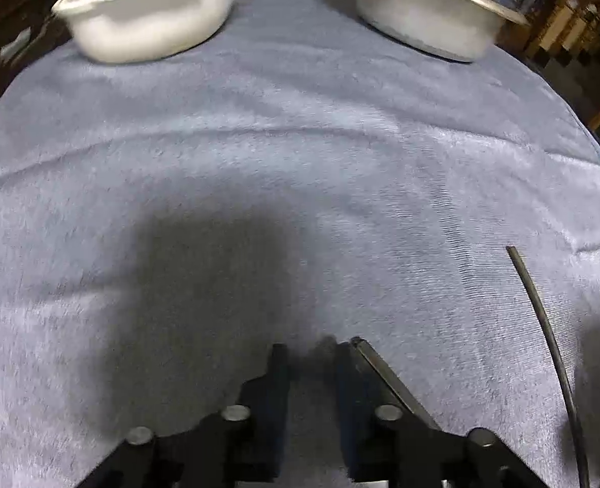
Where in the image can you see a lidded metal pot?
(434, 11)

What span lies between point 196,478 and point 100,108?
0.244m

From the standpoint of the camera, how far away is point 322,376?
0.395ft

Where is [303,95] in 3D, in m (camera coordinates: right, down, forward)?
(0.002, -0.107, 0.205)

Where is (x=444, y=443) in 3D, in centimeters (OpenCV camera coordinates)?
(3.4, 4.6, 5.6)

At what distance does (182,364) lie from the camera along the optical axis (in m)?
0.117

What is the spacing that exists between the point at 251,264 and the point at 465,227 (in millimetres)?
125

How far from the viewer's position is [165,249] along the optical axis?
0.140 meters

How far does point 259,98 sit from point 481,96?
224 millimetres

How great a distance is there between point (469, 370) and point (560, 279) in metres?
0.113

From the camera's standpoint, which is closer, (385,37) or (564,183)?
(564,183)

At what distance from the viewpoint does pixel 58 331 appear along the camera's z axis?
0.372ft

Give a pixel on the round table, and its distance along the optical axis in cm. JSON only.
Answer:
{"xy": [256, 169], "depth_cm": 16.8}

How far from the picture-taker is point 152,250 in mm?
139

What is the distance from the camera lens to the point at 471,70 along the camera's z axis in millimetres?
284

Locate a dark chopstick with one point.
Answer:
[388,383]

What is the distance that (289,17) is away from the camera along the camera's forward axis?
28.2 cm

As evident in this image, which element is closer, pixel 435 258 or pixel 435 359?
pixel 435 359

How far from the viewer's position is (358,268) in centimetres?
14.6

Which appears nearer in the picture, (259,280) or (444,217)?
(259,280)
